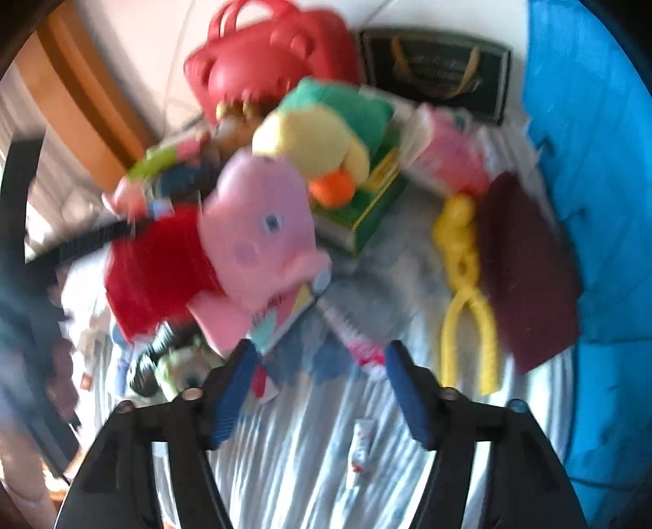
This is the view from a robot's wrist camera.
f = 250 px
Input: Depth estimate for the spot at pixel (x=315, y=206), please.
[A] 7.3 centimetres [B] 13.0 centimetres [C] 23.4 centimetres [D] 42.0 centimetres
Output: C
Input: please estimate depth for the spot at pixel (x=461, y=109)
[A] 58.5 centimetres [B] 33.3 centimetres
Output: B
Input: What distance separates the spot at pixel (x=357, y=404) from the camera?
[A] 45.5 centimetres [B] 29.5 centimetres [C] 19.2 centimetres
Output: C
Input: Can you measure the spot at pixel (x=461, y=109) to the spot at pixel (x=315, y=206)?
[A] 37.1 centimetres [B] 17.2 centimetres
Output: A
